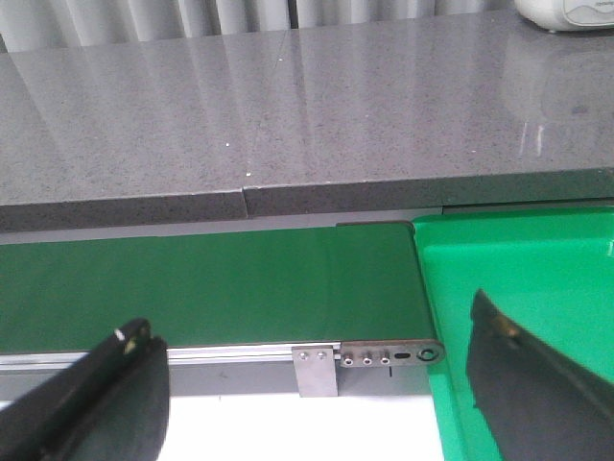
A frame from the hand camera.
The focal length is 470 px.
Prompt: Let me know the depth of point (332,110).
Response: As far as I can tell, point (332,110) is 67.4 centimetres from the camera.

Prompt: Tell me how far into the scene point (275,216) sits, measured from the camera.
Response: Point (275,216) appears at a camera distance of 54.8 centimetres.

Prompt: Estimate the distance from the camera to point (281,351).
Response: The estimated depth of point (281,351) from the camera is 38.5 centimetres.

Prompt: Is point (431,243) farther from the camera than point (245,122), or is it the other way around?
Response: Ranking point (431,243) and point (245,122) by depth, the farther comes out as point (245,122).

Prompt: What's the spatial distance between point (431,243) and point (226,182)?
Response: Measured point to point, point (431,243) and point (226,182) are 24.9 centimetres apart.

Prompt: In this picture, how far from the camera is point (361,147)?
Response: The camera sees point (361,147) at a depth of 57.8 centimetres.

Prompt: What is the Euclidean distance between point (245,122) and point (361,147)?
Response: The distance from point (245,122) to point (361,147) is 18.7 centimetres.

